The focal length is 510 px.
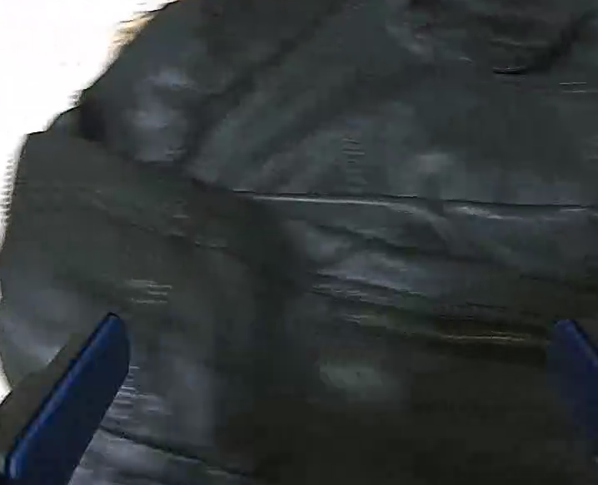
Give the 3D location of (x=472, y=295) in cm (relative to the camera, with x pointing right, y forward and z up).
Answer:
(7.9, 22.7, -2.6)

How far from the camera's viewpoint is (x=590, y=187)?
0.232 meters

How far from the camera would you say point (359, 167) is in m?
0.257

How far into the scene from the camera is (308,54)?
289mm

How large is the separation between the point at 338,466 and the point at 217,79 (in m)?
0.217

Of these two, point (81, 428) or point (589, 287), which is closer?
point (81, 428)

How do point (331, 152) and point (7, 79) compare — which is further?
point (7, 79)

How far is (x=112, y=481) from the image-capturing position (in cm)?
22.4

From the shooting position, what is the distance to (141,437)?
0.230 meters

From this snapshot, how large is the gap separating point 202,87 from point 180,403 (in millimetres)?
174

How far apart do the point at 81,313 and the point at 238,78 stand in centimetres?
15.9

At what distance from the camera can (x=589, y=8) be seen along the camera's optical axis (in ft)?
0.883

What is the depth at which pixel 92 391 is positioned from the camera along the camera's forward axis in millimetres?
96

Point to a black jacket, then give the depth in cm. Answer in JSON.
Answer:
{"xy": [417, 200], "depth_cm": 24.7}

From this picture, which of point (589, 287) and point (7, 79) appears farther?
point (7, 79)

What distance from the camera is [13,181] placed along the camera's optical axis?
0.274 meters

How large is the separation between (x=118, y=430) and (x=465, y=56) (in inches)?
10.82

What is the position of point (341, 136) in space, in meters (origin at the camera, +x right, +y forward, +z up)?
(0.022, 0.265, 0.055)
